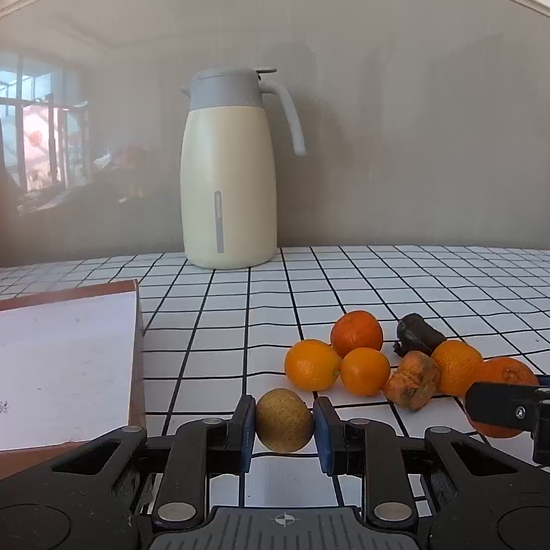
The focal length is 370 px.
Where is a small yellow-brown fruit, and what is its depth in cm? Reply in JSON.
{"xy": [284, 420], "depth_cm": 13.6}
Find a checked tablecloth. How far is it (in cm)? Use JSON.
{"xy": [457, 292], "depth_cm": 40.4}
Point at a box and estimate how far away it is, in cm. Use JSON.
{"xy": [14, 365], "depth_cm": 25.3}
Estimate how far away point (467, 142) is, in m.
0.550
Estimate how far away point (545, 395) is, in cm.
10.6
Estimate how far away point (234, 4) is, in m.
0.438
